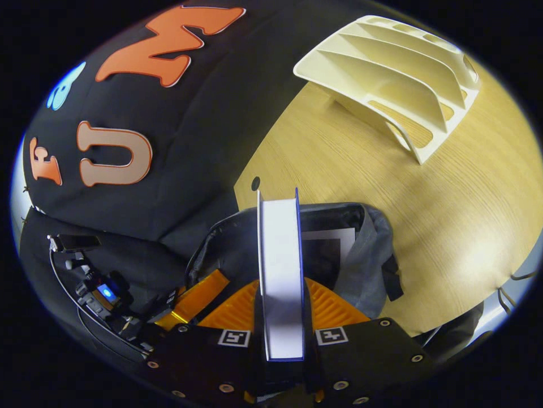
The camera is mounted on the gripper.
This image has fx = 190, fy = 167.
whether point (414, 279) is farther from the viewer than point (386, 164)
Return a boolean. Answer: False
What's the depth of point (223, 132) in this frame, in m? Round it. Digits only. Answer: 0.54
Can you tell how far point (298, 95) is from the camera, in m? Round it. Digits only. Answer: 0.52
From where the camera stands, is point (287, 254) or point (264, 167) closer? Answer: point (287, 254)
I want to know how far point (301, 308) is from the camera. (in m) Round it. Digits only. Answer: 0.11
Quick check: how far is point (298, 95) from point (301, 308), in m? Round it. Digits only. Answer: 0.65
